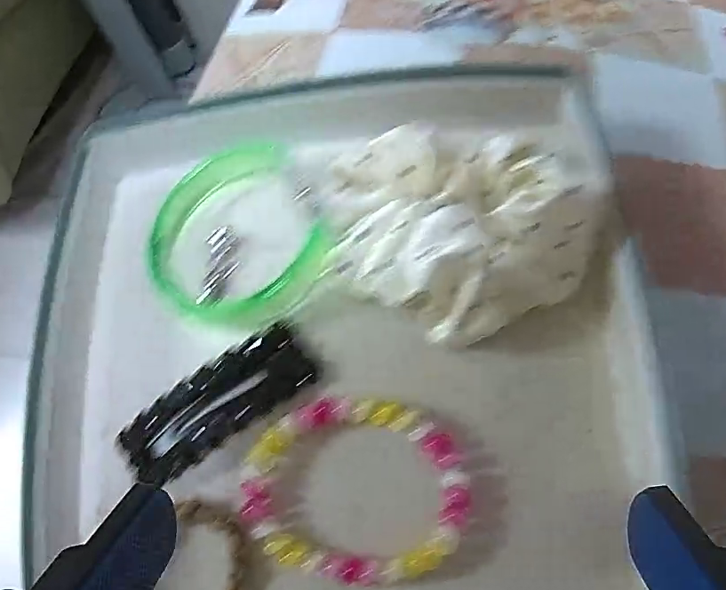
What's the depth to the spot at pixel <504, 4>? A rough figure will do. approx. 26 centimeters
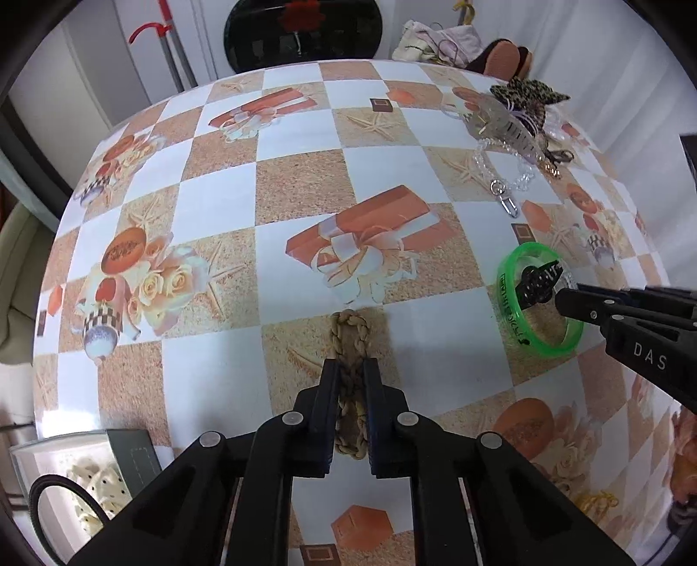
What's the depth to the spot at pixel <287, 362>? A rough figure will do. approx. 13 centimeters
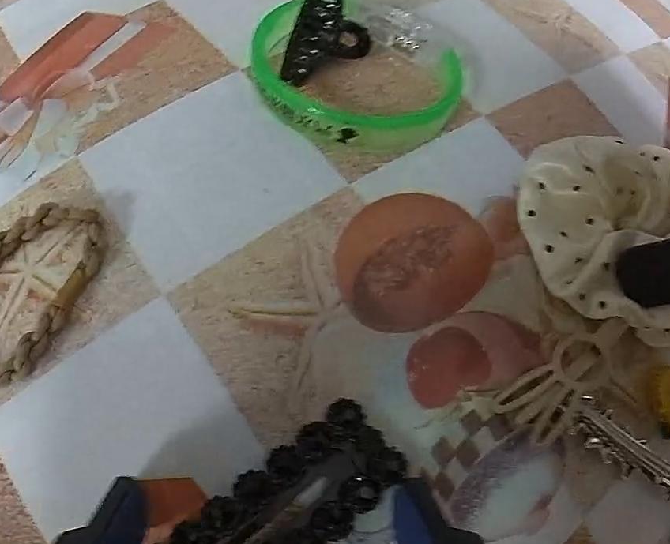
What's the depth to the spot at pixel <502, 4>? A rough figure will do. approx. 21 centimeters
